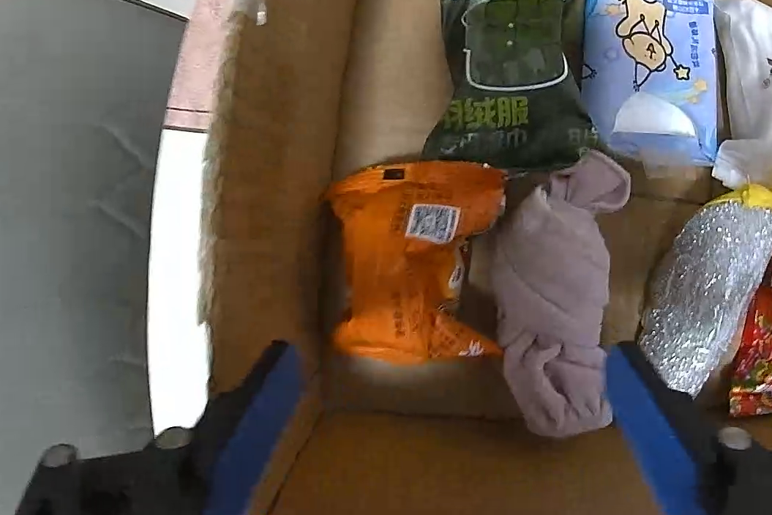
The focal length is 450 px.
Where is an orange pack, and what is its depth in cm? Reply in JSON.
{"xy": [403, 266], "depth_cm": 15.4}
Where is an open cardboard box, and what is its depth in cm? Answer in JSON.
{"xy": [272, 133], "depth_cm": 13.5}
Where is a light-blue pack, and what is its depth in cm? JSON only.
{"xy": [653, 61], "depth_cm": 18.5}
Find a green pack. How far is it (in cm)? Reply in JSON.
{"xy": [506, 53], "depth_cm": 16.4}
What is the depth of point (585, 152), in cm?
17.1
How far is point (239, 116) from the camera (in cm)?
11.3
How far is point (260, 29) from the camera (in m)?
0.116
